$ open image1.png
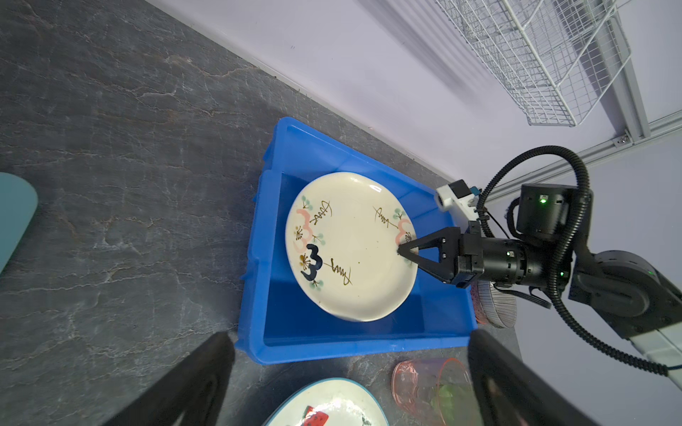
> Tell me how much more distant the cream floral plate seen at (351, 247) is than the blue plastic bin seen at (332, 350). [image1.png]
Around 118 millimeters
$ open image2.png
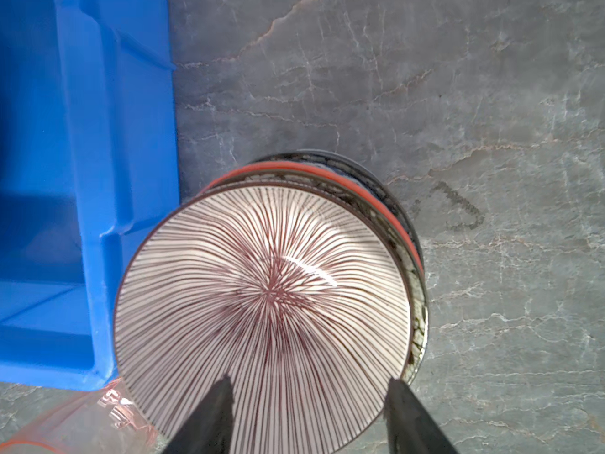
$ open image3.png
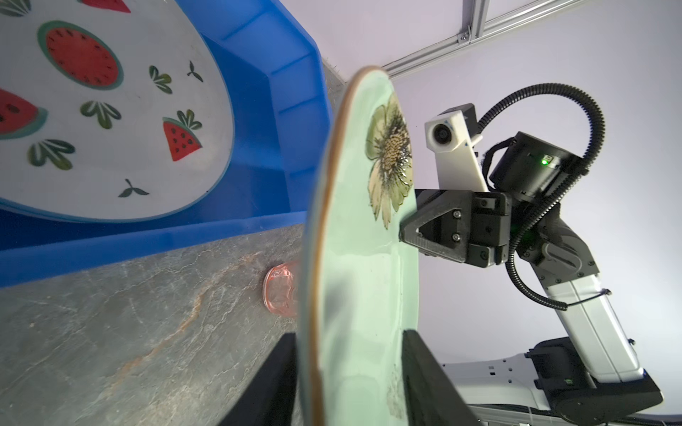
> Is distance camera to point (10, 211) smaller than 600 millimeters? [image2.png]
Yes
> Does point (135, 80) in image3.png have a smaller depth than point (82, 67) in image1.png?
Yes
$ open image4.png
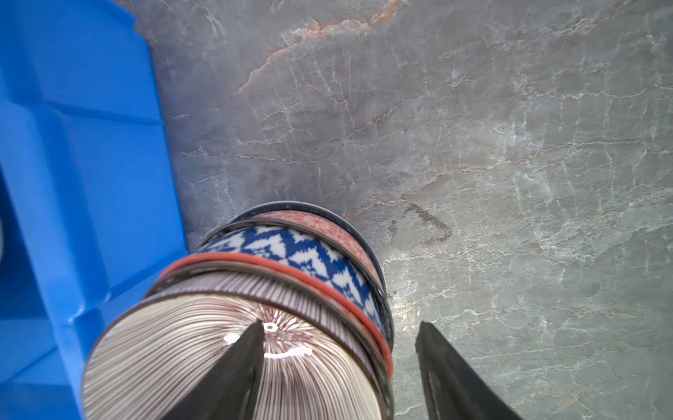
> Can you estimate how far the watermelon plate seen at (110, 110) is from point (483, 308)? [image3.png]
Around 858 millimeters
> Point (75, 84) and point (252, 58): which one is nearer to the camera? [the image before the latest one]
Point (75, 84)
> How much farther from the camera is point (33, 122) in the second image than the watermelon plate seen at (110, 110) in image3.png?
74 millimeters
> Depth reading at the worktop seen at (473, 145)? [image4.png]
Around 177 millimeters
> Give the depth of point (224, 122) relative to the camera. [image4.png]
Around 186 millimeters
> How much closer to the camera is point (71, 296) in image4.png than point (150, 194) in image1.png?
159 millimeters
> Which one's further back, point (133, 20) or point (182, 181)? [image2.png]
Point (182, 181)
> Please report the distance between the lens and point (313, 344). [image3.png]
Around 66 millimeters
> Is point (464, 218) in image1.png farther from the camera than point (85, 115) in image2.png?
Yes
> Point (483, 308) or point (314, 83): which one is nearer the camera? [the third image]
Point (314, 83)
